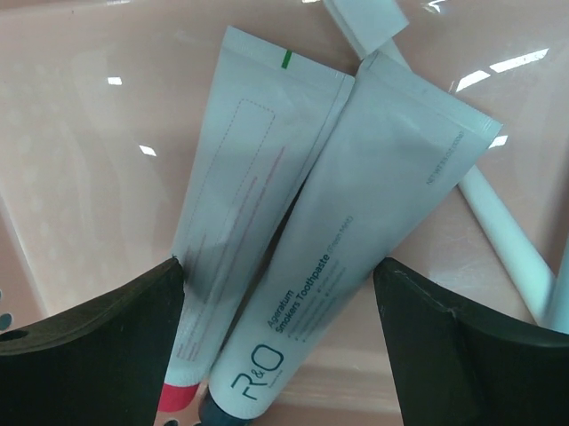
Operator: Point x=113, y=149 and point x=342, y=147: which one is nearer to the camera?
Robot: Point x=342, y=147.
Operator: Report the depth value at point x=299, y=318.
Robot: 0.145 m.
Operator: What's the depth of point x=12, y=306 in this frame?
Robot: 0.191 m.
Operator: What's the distance to point x=468, y=280 from the camera position?
Robot: 0.151 m.
Operator: Could you estimate how far point x=485, y=27 is from the camera?
Robot: 0.117 m.
Operator: At what distance from the camera does point x=338, y=333 appear?
Robot: 0.176 m.
Operator: How much distance lies between point x=342, y=147 and point x=113, y=149, point to point?
Robot: 0.096 m.
Operator: Roughly how far is point x=468, y=280 from point x=338, y=333 in the actual scene?
Robot: 0.061 m.
